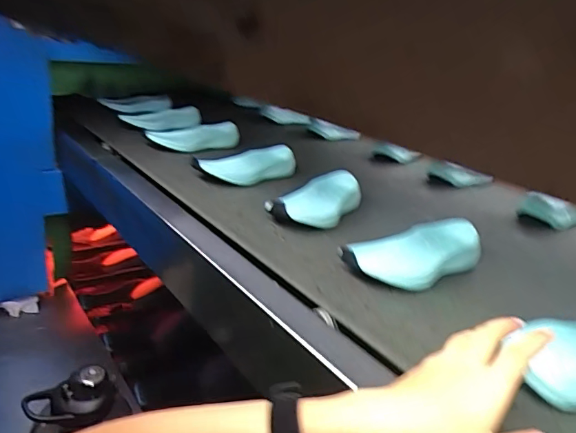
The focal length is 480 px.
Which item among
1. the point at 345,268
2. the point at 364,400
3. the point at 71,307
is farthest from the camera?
the point at 71,307

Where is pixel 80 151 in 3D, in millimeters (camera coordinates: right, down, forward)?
(-400, -125, 925)

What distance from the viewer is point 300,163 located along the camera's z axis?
1.19 m

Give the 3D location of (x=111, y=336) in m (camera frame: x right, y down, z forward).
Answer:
(-0.435, 0.296, 1.184)

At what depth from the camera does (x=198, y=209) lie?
0.72 m

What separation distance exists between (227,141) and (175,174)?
21.5cm

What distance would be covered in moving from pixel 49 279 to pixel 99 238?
0.34 meters

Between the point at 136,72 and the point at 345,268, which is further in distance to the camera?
the point at 136,72

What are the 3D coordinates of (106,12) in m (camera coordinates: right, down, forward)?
(-0.138, -0.155, 0.365)

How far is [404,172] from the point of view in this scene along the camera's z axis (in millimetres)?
1014

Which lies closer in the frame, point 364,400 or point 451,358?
point 364,400

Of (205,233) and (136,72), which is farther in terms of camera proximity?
(136,72)

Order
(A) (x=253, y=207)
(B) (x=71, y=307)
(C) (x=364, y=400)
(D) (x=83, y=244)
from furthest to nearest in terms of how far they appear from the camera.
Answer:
(D) (x=83, y=244) → (B) (x=71, y=307) → (A) (x=253, y=207) → (C) (x=364, y=400)

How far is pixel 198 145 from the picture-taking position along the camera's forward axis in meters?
1.00

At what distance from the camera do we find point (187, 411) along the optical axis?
316 millimetres

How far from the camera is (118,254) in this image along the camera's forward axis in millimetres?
1479

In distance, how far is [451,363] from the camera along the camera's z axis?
0.34 meters

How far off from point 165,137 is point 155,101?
35.2 cm

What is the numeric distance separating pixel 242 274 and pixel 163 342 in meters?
0.76

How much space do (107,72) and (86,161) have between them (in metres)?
0.32

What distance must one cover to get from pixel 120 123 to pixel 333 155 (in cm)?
51.7

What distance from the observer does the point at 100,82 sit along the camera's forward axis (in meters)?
1.19

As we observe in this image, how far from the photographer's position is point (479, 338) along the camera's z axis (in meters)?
0.35
